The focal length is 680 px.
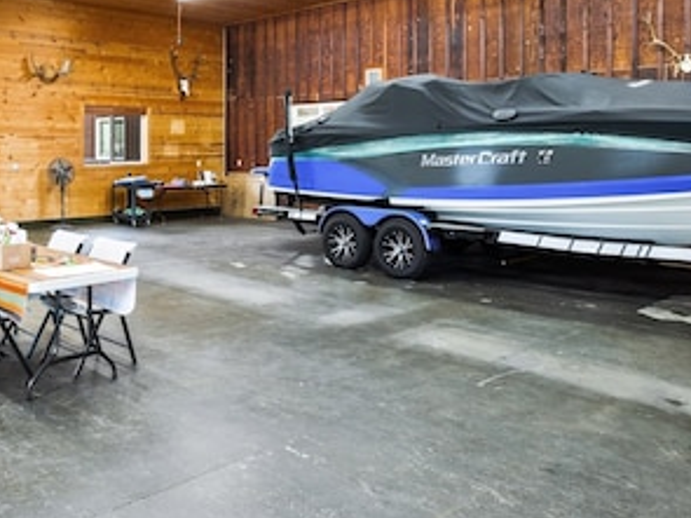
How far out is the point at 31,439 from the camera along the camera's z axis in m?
3.25

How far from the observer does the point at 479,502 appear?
3.08 meters

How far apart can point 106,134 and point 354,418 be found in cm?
1005

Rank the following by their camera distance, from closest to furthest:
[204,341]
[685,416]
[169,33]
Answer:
[685,416] < [204,341] < [169,33]

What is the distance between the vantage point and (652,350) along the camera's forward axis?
5.46 meters

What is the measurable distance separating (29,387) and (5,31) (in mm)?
8443

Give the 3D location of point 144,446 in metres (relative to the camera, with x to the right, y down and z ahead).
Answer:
(-0.98, 0.89, 3.27)

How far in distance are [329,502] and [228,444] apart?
2.17 feet

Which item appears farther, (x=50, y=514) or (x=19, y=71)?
(x=19, y=71)

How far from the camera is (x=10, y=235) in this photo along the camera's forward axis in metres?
3.95

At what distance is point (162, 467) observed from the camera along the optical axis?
3.08 m

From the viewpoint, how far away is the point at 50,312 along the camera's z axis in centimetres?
418

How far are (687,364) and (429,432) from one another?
2.31 meters

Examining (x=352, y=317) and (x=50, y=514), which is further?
(x=352, y=317)

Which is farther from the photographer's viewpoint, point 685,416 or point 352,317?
point 352,317

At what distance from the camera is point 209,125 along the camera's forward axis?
1361 centimetres

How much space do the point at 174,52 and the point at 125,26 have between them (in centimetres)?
119

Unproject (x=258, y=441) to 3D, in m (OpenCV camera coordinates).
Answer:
(-0.45, 0.87, 3.43)

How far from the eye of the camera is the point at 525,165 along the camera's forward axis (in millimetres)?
7020

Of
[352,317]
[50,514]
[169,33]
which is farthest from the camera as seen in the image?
[169,33]

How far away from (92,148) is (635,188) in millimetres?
8956

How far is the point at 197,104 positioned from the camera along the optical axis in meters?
13.3

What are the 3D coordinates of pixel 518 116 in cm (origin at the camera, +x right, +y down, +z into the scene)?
(163, -143, 701)
